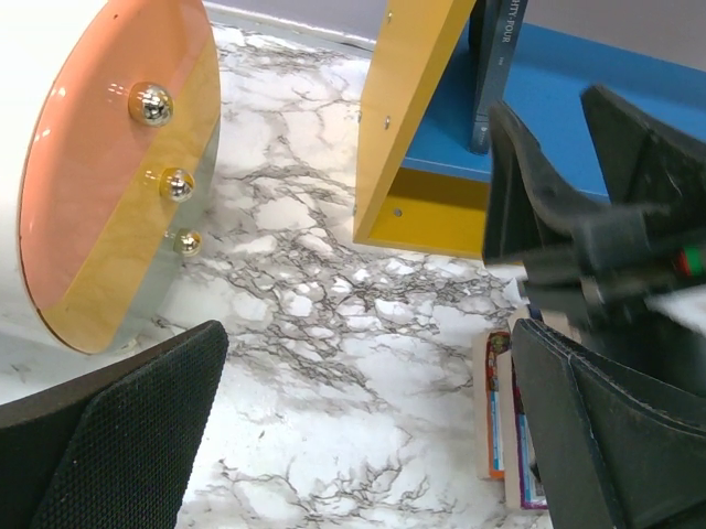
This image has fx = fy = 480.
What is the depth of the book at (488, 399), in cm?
42.0
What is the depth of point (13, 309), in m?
0.223
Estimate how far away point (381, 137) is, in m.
0.407
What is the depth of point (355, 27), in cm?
60.5
